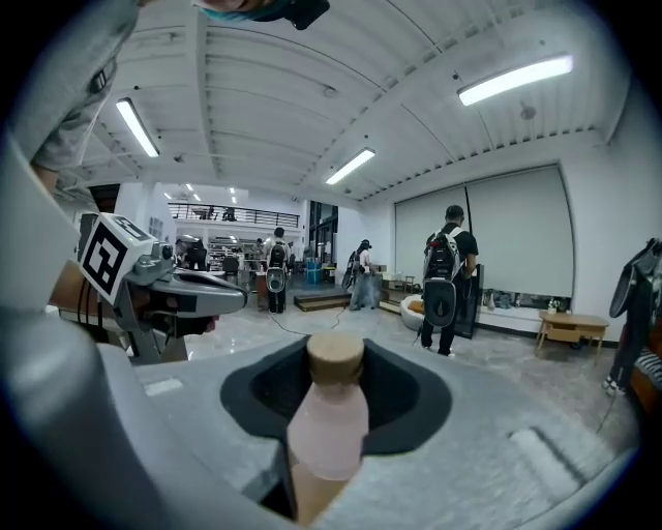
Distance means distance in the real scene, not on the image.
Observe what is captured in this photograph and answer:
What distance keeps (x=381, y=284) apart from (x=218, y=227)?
9.767 meters

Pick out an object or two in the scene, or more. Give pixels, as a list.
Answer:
- bottle (329, 416)

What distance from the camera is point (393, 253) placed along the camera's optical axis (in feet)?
13.323

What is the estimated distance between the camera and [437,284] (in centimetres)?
131.5

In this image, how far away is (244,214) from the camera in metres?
9.189

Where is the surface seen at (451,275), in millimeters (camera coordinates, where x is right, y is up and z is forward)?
(1093, -141, 1236)

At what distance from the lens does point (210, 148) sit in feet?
6.312

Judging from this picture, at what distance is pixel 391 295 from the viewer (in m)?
3.681

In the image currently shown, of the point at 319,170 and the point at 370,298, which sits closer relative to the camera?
the point at 319,170

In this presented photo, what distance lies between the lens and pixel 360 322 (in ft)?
9.270

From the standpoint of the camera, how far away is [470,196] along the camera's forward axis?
2373mm

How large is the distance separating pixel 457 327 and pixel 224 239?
11.571 meters

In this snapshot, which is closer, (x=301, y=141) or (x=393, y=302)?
(x=301, y=141)

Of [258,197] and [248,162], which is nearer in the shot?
[248,162]

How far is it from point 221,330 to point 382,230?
4349mm

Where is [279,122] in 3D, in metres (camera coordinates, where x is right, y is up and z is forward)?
(-0.789, 2.044, 1.795)

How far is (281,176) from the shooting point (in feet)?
11.325

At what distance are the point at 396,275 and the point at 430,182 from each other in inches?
89.71
